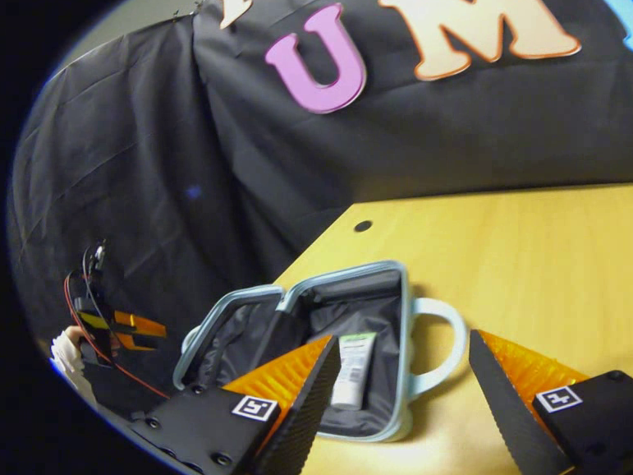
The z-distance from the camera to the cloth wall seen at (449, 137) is 49.2 cm.
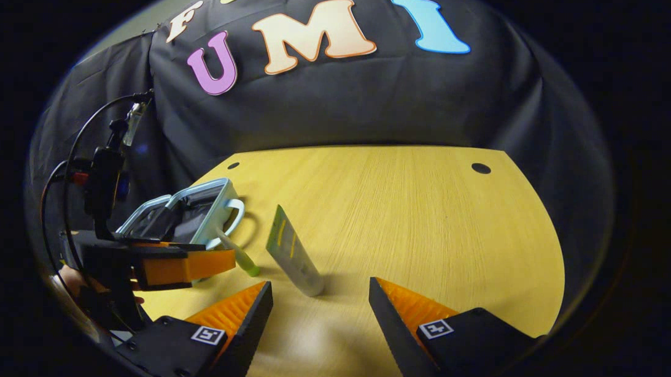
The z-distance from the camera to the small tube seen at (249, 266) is 26.7 cm.
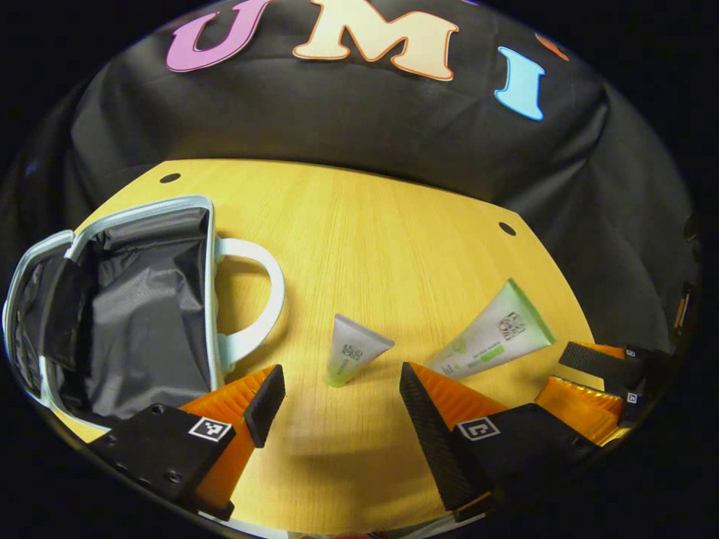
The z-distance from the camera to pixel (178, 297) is 20.7 cm.
